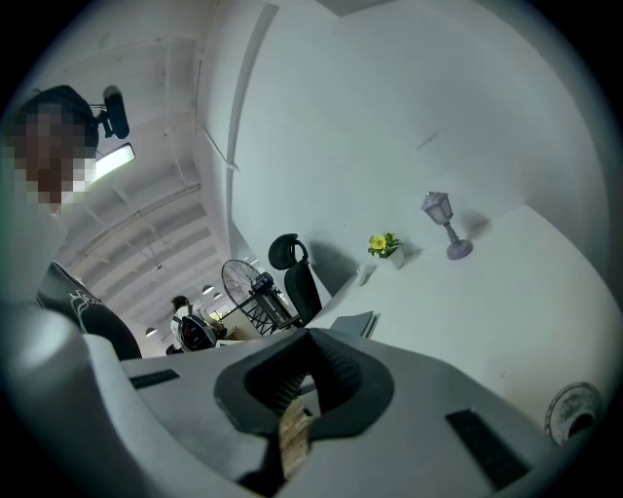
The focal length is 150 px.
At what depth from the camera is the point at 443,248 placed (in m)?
0.376

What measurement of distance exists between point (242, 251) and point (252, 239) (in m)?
1.885

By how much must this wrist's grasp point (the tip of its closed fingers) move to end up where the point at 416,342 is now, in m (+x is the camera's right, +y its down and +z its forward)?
(0.193, 0.111, 0.098)

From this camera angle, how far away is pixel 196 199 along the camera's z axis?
2.633m

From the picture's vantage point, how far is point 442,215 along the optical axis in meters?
0.281

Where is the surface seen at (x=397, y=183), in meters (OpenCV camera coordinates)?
(0.290, -0.231, 0.432)

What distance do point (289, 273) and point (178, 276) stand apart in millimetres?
5322

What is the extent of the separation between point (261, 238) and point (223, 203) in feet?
2.691

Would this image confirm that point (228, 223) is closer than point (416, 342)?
No

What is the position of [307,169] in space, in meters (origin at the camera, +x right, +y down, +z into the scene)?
(-0.025, -0.397, 0.660)

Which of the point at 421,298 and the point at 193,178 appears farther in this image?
the point at 193,178

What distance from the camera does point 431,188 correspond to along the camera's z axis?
361mm

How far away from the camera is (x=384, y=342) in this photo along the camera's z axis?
25.8 centimetres

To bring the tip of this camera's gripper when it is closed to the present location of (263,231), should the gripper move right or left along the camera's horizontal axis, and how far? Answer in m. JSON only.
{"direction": "left", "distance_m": 0.458}

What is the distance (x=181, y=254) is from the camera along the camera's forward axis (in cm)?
343.5

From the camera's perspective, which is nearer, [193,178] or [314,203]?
[314,203]

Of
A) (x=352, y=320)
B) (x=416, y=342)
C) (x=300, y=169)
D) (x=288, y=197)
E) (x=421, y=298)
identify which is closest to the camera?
(x=416, y=342)

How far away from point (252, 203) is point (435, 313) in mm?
1395

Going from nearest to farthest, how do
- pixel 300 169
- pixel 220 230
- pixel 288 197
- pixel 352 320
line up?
pixel 352 320
pixel 300 169
pixel 288 197
pixel 220 230

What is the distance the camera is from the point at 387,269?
545 mm

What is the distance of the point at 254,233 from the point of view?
156.4 cm

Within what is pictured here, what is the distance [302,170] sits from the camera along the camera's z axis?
684mm

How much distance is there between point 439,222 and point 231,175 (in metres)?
1.630

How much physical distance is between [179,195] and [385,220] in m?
3.228

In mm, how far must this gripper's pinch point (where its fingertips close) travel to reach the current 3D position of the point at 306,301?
552

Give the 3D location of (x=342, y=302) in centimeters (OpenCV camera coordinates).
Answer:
(12.2, 20.8, 57.4)

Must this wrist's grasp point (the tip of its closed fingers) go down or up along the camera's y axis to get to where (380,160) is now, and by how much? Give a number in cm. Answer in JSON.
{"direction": "up", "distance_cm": 36.4}
